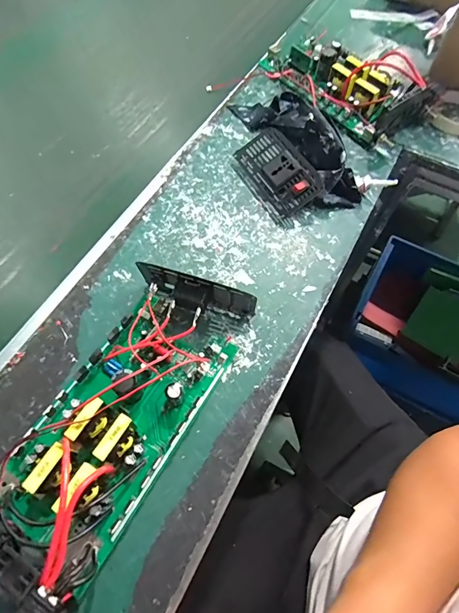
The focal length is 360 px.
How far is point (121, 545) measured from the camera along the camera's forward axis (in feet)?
1.06

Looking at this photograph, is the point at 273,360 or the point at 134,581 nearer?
the point at 134,581

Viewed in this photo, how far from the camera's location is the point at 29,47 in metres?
0.77

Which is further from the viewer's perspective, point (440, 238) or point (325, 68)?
point (440, 238)

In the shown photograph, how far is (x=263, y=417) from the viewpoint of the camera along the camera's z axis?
0.38 meters

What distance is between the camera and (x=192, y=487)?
346 mm

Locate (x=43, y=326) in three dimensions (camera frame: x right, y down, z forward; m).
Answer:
(-0.212, 0.022, 0.412)

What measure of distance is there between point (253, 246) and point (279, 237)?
38mm

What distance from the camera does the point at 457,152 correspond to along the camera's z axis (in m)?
0.55

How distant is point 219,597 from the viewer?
0.48 meters

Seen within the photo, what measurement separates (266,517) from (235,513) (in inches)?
1.86

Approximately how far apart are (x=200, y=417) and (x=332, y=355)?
31.2cm

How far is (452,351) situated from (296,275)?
775 mm

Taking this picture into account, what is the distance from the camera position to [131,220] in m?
0.48

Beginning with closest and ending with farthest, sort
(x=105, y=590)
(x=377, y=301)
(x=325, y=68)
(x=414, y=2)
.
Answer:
1. (x=105, y=590)
2. (x=325, y=68)
3. (x=414, y=2)
4. (x=377, y=301)

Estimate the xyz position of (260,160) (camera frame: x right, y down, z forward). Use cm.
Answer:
(4.3, -20.4, 50.5)

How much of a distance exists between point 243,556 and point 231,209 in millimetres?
487

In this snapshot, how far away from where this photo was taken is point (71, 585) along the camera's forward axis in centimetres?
27.0

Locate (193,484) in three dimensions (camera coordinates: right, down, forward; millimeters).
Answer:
(-34, 172, 347)

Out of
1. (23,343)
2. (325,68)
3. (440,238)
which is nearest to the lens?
(23,343)

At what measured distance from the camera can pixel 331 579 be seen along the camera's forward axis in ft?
1.31

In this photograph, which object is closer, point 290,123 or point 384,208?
point 290,123

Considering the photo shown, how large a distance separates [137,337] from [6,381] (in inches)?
5.60
